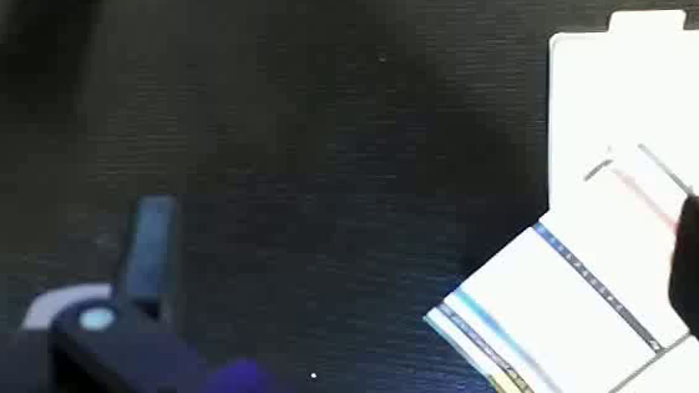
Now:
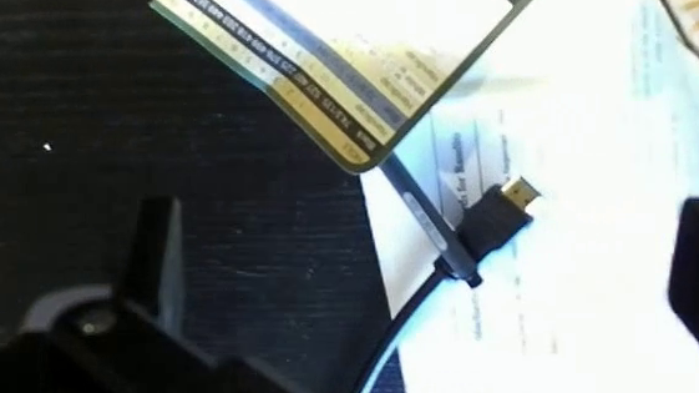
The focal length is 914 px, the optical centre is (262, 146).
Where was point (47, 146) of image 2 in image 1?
[314, 375]
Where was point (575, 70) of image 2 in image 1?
[683, 387]
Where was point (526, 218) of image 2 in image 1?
out of view
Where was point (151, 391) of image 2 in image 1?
on the gripper
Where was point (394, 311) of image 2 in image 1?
out of view
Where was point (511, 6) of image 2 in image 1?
[654, 355]
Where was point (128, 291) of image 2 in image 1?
on the gripper
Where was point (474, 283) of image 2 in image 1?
out of view
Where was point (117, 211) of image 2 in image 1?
out of view
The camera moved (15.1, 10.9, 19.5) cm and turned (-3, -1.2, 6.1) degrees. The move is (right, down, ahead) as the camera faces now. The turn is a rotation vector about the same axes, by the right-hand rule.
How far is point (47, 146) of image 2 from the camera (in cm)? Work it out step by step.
In image 1: (314, 375)
Lens distortion: small
Corrected for the turn = (314, 375) rotated by (3, 1.2, -6.1) degrees = (354, 317)
Shift in x = 354 - 47 = 307 px
Pixels from centre = 354 - 262 = 92 px
Depth = (focal length * move right - pixels from centre * move ahead) / shift = (914 * 15.1 - 92 * 19.5) / 307 = (13801.4 - 1794) / 307 = 12007.4 / 307 = 39.1 cm
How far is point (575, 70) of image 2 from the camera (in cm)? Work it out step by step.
In image 1: (683, 387)
Lens distortion: small
Corrected for the turn = (683, 387) rotated by (3, 1.2, -6.1) degrees = (722, 292)
Shift in y = 292 - 70 = 222 px
Pixels from centre = 292 - 146 = 146 px
Depth = (focal length * move down - pixels from centre * move ahead) / shift = (914 * 10.9 - 146 * 19.5) / 222 = (9962.6 - 2847) / 222 = 7115.6 / 222 = 32.1 cm
